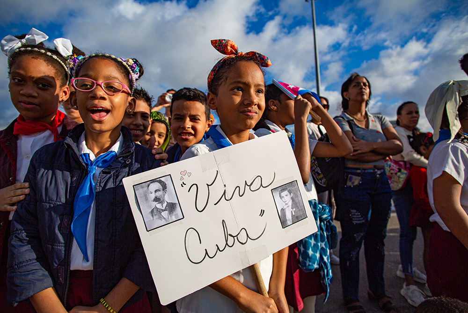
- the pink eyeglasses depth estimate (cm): 64.6
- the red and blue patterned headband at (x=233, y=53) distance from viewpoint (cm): 75.1
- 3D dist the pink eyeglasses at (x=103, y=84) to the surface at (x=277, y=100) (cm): 57.5
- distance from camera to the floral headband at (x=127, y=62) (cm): 71.1
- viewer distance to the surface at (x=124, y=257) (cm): 61.0
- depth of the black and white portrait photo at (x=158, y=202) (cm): 53.6
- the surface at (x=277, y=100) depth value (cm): 101.3
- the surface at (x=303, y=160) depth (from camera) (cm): 80.2
